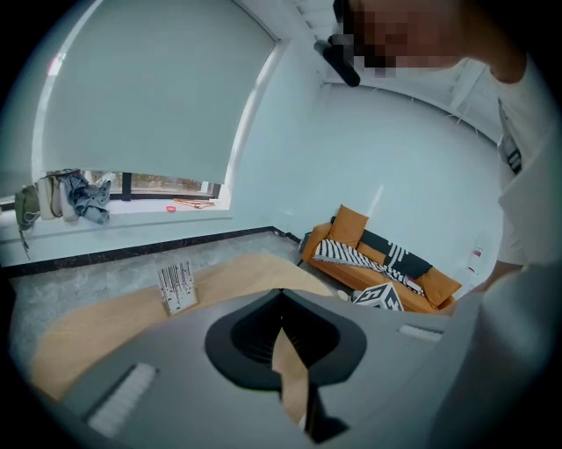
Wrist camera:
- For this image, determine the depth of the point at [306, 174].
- 76.9 inches
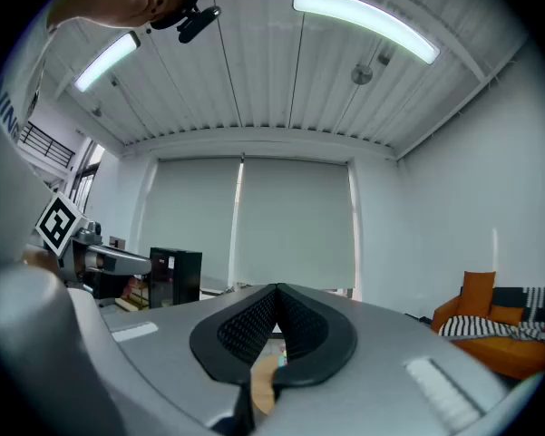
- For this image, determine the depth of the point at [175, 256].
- 42.1 inches
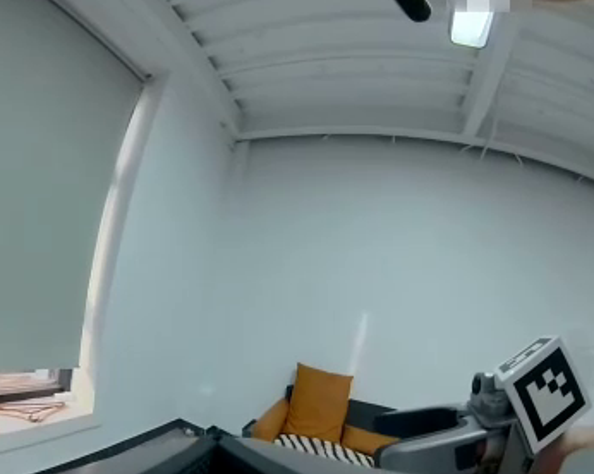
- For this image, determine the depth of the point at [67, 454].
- 25.8 inches
